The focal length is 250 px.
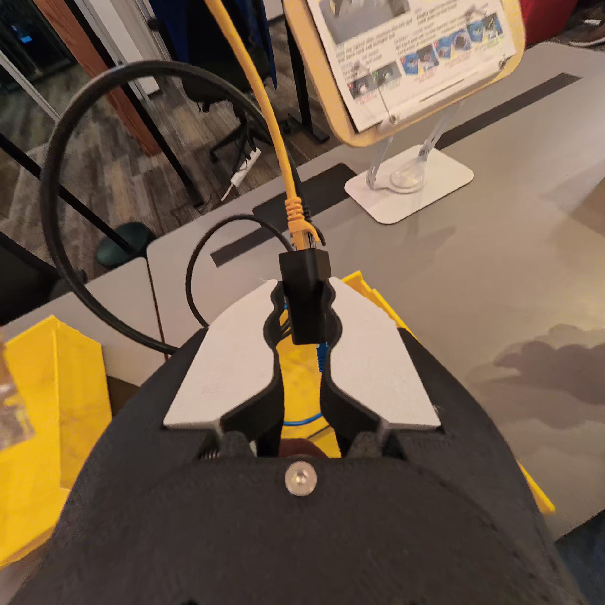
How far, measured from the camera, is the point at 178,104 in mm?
2767

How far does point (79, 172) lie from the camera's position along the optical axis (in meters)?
2.458

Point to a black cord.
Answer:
(65,137)

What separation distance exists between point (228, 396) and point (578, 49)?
115.7 centimetres

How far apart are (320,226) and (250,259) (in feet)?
0.537

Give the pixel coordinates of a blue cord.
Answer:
(322, 356)

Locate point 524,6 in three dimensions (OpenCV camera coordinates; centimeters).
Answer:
(158.2, -210.6, 180.6)

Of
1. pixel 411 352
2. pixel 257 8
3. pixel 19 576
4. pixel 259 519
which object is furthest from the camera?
pixel 257 8

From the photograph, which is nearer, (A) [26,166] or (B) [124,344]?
(B) [124,344]

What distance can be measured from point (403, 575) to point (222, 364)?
0.199 ft

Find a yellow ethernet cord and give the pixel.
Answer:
(262,98)

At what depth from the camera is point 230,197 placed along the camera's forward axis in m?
1.795

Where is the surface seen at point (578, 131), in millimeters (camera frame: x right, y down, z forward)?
(563, -349, 519)

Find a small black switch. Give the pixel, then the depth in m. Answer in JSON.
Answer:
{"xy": [306, 294], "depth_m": 0.135}

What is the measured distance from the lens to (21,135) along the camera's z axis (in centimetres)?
328.7

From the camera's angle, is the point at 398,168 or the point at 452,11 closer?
the point at 452,11

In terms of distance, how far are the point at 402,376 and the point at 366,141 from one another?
41.4 cm

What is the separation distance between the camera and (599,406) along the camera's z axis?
0.304 meters

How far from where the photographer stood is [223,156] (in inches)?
81.10

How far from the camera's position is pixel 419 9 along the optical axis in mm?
360

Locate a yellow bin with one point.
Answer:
(376, 294)

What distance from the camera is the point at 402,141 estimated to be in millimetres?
618

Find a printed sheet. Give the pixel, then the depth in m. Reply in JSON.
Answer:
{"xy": [409, 59], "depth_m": 0.369}
